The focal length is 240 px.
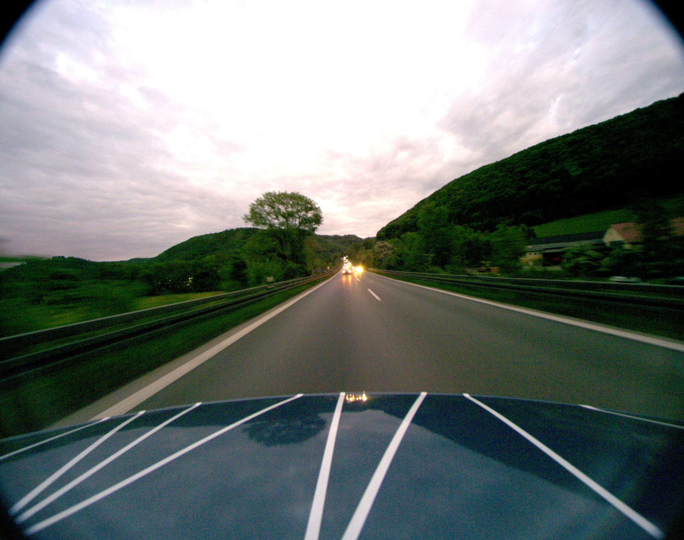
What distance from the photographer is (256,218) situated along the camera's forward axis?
41139 millimetres

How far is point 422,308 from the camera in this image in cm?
941

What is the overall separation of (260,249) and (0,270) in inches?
1249

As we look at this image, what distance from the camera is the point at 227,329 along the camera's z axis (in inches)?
259

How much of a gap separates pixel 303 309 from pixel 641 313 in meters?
9.46

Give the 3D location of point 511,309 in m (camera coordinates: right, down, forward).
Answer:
(6.14, 1.33, 8.75)

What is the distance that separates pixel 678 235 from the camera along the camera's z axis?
1552 inches

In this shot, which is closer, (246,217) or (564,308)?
(564,308)

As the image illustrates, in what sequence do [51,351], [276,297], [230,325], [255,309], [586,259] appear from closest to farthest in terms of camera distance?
[51,351] < [230,325] < [255,309] < [276,297] < [586,259]

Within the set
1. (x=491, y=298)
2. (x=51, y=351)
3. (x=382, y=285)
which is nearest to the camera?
(x=51, y=351)

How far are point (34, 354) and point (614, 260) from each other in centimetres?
7413

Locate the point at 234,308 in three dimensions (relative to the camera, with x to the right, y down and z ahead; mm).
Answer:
(-3710, 1225, 8225)

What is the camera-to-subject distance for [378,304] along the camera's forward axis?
36.1ft

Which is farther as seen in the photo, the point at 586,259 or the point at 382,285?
the point at 586,259

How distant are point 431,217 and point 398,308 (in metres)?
30.3

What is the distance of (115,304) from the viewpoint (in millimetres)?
8970

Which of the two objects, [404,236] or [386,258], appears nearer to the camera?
[386,258]

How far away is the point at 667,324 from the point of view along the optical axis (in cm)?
493

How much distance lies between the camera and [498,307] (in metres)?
9.27

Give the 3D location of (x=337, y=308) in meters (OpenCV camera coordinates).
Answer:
(-0.26, 1.50, 10.02)

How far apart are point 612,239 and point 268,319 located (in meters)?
89.7

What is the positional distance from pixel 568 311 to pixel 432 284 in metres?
11.1

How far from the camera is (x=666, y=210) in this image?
4129cm
